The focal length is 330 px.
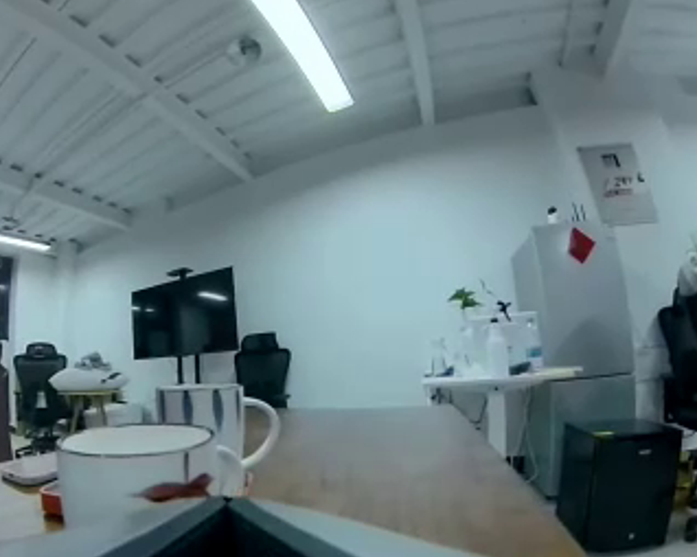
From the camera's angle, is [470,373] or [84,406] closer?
[470,373]

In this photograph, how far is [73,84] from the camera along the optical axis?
5.679 feet

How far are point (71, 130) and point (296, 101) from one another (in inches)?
76.18

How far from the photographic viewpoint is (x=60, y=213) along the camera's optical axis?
3.063m

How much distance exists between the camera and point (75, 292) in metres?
3.675

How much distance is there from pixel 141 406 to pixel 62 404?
923mm

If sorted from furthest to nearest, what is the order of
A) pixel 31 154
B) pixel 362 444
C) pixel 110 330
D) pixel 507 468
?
pixel 110 330, pixel 31 154, pixel 362 444, pixel 507 468

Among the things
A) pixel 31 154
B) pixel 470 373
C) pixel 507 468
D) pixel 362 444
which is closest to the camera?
pixel 507 468

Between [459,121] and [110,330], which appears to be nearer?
[459,121]

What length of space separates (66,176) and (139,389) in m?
2.502

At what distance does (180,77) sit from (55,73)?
0.912m

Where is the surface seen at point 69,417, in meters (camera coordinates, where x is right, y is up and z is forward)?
(-2.580, -1.288, 2.178)

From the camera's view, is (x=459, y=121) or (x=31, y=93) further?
(x=459, y=121)

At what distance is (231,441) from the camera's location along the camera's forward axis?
0.752 feet

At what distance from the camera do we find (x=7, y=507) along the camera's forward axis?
141 millimetres

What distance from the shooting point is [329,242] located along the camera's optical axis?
2883mm

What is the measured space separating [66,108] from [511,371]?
3.321 m

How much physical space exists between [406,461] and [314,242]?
2616 millimetres

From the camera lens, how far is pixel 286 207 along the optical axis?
10.080ft

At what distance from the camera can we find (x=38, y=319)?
3.110 metres

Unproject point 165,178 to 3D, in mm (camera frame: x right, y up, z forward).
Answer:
(-1888, 1159, 3191)

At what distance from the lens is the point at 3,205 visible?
2516 millimetres

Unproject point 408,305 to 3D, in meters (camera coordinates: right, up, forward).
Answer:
(0.457, -0.200, 2.606)
